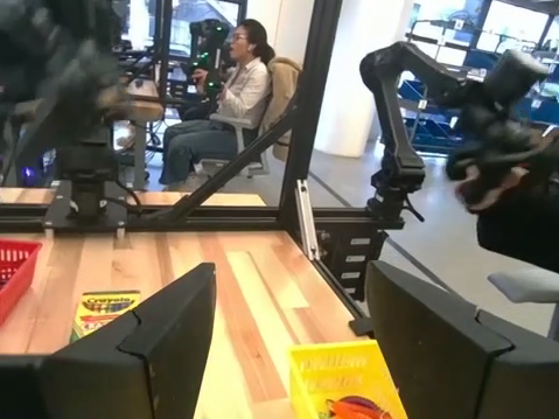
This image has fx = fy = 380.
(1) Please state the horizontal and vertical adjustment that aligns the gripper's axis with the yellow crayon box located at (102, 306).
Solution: 0.205 meters left, then 0.207 meters down.
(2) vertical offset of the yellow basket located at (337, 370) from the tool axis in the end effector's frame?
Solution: 0.232 meters down.
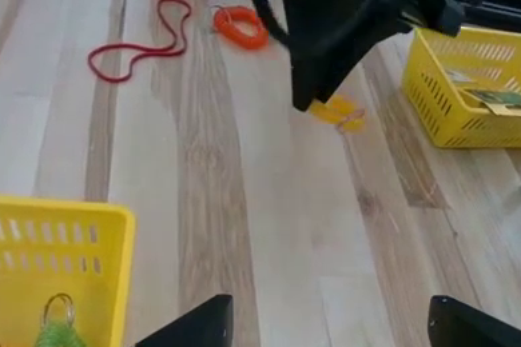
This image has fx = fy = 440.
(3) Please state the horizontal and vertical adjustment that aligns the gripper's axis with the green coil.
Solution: 0.121 meters left, then 0.061 meters down.
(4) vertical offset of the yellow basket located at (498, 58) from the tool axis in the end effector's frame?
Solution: 0.073 meters up.
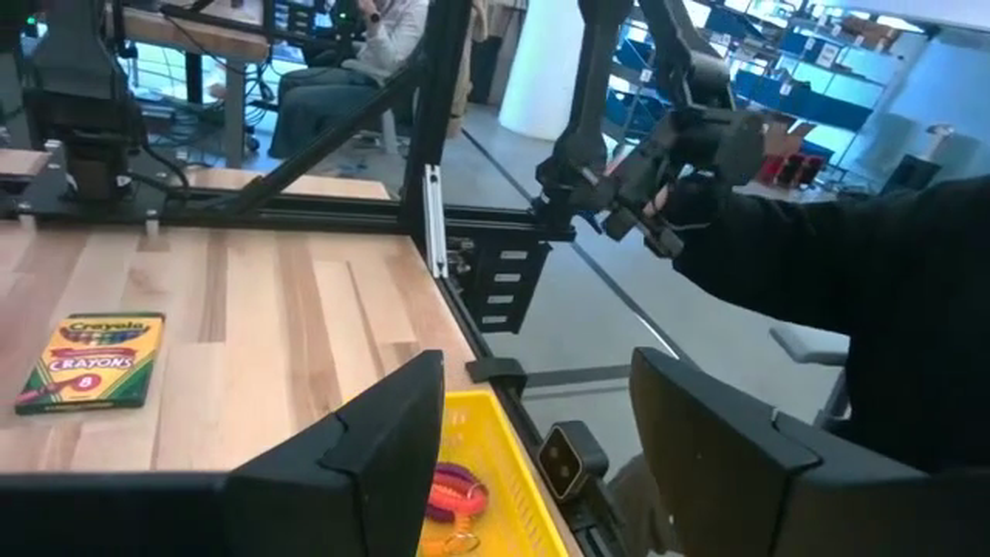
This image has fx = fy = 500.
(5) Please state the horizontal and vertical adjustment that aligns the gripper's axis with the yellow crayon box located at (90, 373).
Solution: 0.319 meters left, then 0.136 meters down.
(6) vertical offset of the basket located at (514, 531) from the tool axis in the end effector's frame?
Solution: 0.219 meters down.
